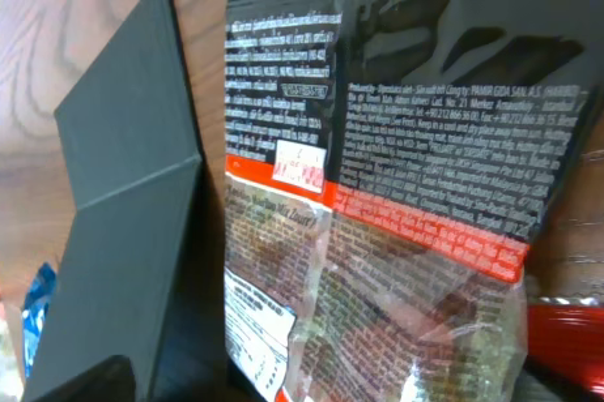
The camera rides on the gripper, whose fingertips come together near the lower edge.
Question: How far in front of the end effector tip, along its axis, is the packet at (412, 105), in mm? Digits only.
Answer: 20

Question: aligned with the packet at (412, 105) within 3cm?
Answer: no

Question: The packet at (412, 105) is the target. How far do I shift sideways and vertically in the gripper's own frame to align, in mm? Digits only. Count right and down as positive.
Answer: 21, -59

